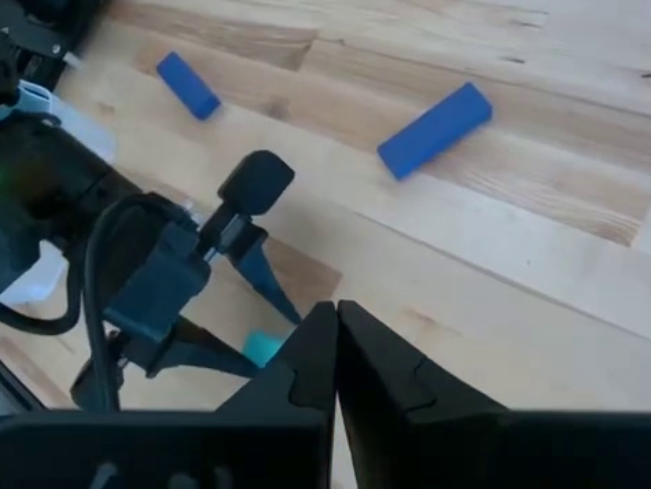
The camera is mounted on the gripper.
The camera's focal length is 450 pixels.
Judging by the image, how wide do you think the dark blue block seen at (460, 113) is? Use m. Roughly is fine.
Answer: 0.03
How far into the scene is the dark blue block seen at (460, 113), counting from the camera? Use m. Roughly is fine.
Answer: 0.29
